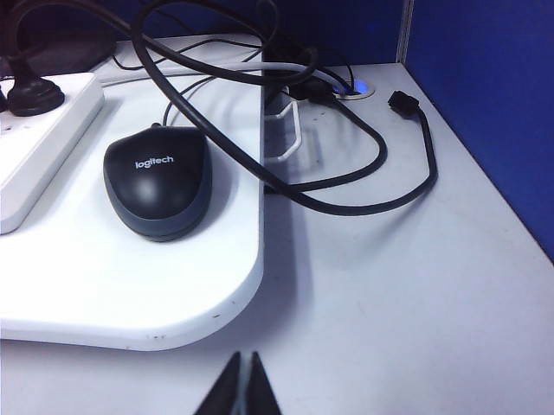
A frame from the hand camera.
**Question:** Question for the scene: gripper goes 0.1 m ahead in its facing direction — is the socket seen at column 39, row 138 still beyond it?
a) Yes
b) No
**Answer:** a) Yes

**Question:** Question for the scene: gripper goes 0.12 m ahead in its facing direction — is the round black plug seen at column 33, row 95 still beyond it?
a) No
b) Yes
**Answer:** b) Yes

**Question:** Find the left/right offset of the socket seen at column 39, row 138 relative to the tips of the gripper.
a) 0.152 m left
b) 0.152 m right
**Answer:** a) 0.152 m left

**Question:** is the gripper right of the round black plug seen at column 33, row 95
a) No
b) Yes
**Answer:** b) Yes

